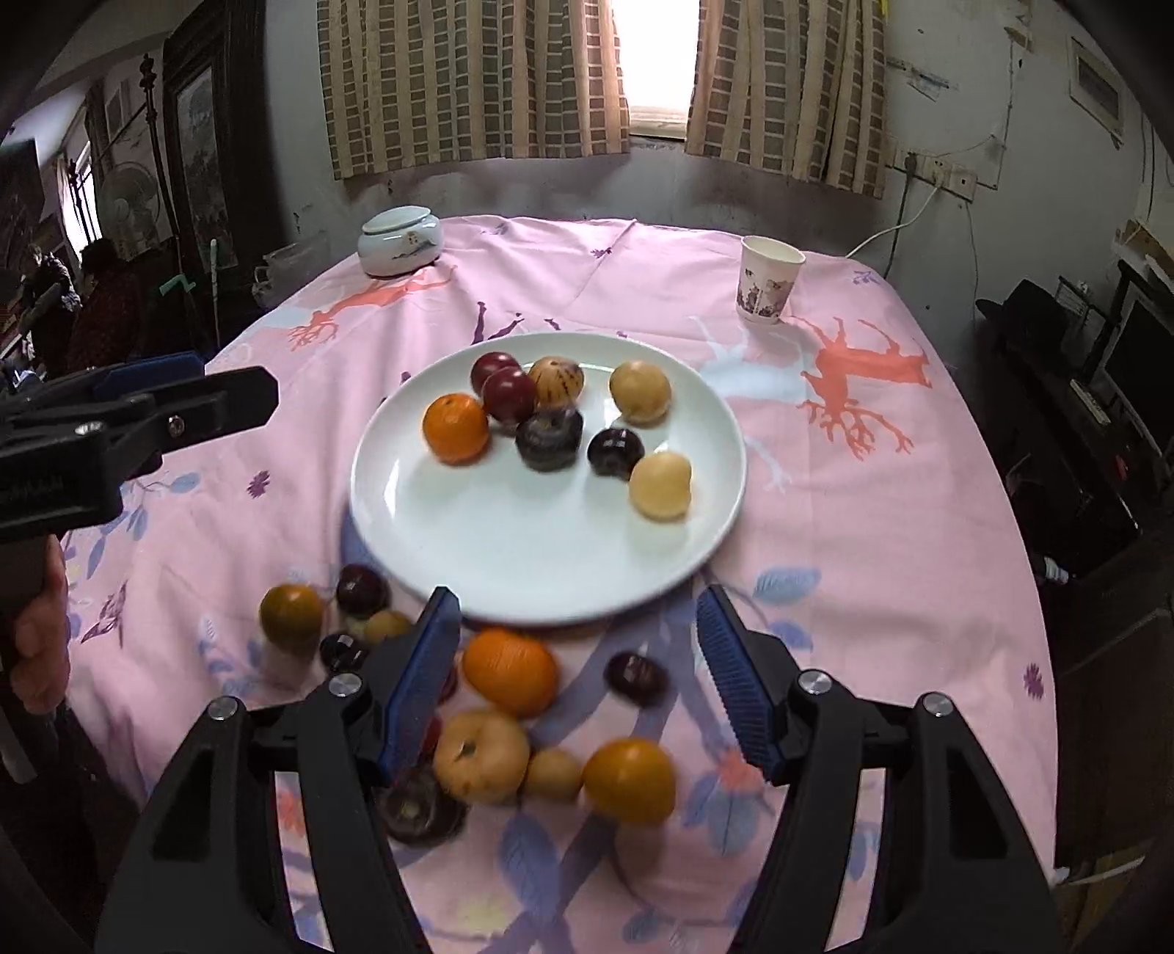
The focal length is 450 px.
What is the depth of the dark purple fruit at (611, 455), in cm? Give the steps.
Physical size ≈ 3.4 cm
Edge pixels: (599, 474), (629, 430)
Size in the image = √((629 - 599)² + (474 - 430)²) = 53 px
Depth = focal length × physical size / size in the image = 450 × 3.4 / 53 = 28.9 cm
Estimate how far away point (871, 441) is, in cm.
31.1
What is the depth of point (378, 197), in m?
1.154
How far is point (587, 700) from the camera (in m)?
0.205
